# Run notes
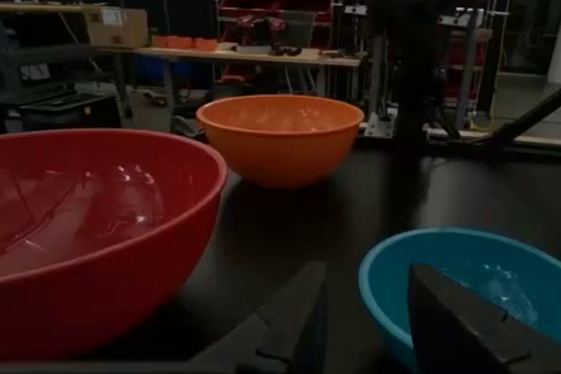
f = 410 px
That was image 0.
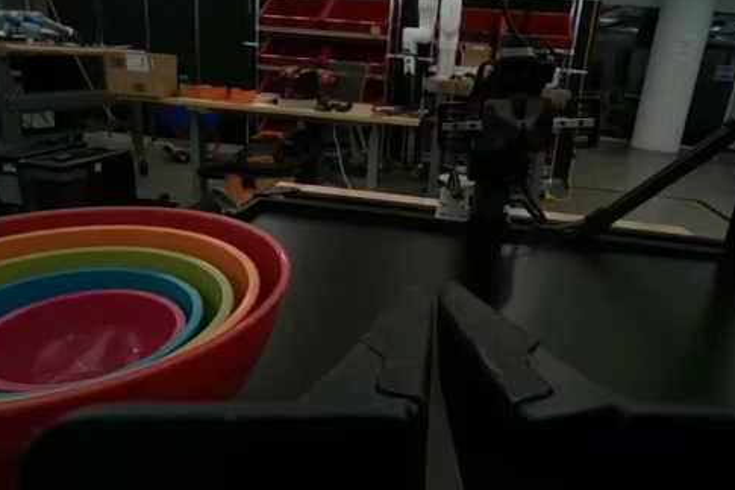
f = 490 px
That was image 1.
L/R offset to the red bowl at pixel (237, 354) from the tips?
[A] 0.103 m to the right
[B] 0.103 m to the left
B

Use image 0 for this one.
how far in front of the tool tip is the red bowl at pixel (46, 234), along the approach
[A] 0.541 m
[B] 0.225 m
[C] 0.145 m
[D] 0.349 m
B

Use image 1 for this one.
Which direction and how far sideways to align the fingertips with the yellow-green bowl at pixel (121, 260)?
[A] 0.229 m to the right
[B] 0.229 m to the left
B

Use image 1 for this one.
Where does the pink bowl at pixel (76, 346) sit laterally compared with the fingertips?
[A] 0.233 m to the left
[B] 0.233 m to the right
A

